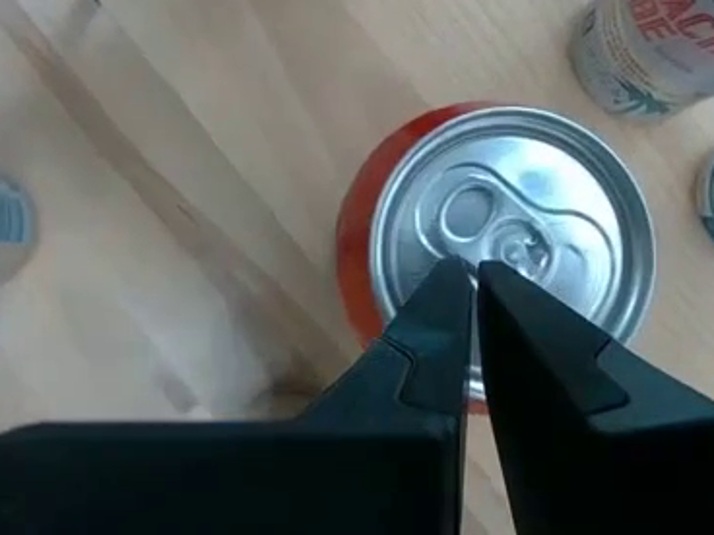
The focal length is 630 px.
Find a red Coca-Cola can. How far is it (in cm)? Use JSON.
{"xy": [491, 183], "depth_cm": 12.2}
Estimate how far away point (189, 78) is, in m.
0.232
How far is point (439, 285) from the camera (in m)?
0.092
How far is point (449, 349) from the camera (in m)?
0.072
